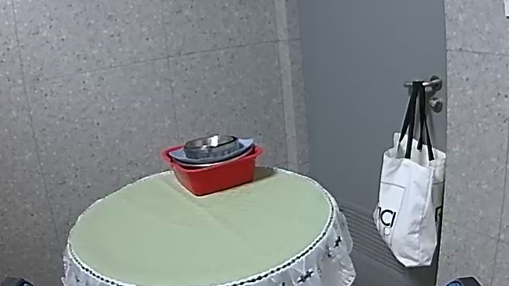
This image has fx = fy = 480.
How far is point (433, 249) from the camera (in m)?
1.593
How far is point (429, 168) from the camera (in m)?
1.514
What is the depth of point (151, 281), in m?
0.806
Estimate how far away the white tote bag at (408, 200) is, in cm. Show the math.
True size ~ 62.5 cm
Edge pixels: (402, 264), (420, 85)
Apparent size = sqrt((420 - 402)**2 + (264 - 85)**2) = 180 px
Depth = focal length * true size / apparent size = 480 * 62.5 / 180 = 166.7 cm
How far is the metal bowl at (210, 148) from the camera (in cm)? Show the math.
True size ~ 13.9 cm
Edge pixels: (186, 155), (240, 141)
Apparent size = sqrt((240 - 186)**2 + (155 - 141)**2) = 56 px
Depth = focal length * true size / apparent size = 480 * 13.9 / 56 = 119.1 cm
